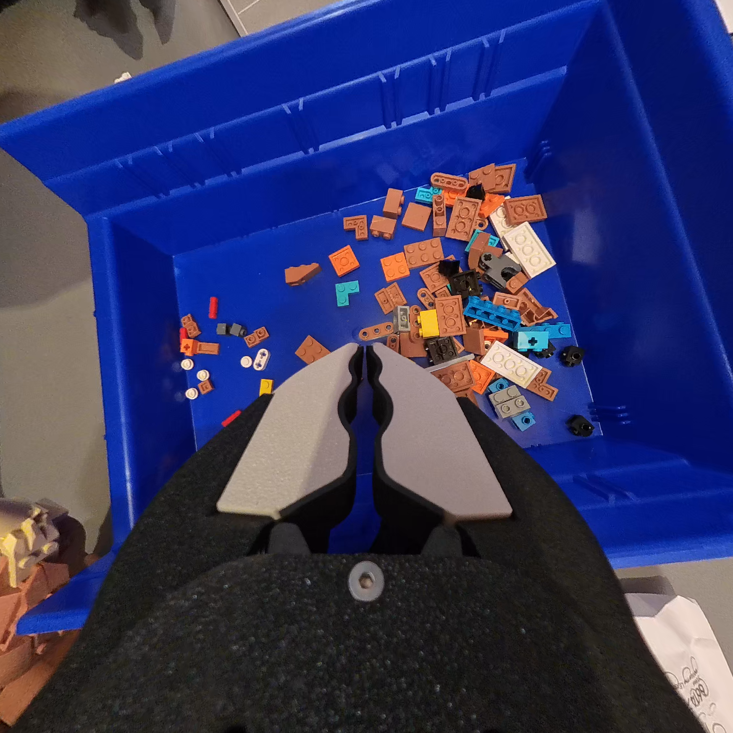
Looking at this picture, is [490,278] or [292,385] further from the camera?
[490,278]

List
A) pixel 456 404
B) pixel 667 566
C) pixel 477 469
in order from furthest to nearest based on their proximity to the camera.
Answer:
pixel 667 566 → pixel 456 404 → pixel 477 469

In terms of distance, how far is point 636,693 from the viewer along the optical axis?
1.64 inches

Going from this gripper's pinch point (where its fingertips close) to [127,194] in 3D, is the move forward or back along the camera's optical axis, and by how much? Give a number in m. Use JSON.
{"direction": "forward", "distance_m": 0.034}

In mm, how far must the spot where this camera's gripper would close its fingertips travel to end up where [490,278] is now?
100

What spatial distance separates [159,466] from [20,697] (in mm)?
115

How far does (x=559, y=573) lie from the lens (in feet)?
0.181

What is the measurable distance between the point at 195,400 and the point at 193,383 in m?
0.013

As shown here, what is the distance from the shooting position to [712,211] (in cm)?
10.5

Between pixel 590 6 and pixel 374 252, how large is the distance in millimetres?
142

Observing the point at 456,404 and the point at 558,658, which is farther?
the point at 456,404

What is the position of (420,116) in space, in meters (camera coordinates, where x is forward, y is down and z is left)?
(0.163, -0.133, -0.029)

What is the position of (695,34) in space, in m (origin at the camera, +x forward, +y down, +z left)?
(0.100, -0.108, -0.107)

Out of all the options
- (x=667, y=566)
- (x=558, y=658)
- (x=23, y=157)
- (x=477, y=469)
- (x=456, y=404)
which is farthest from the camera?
(x=667, y=566)

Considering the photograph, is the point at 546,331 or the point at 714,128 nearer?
the point at 714,128

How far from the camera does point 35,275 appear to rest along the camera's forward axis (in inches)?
10.13

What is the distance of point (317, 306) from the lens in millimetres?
213

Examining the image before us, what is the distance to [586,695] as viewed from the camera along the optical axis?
4.0cm

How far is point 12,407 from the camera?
24.7 centimetres

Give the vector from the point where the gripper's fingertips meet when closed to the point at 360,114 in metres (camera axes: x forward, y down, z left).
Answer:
(0.013, -0.121, 0.003)

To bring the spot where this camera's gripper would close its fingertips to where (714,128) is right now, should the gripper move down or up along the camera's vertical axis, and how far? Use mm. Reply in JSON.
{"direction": "up", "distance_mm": 70}

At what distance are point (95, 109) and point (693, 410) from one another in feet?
0.928

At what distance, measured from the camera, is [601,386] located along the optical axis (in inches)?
6.83

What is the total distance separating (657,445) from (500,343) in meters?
0.085

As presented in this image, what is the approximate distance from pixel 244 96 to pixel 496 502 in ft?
0.619

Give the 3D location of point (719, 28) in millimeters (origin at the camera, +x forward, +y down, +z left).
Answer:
(97, -106, -111)

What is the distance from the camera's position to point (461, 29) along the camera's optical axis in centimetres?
13.1
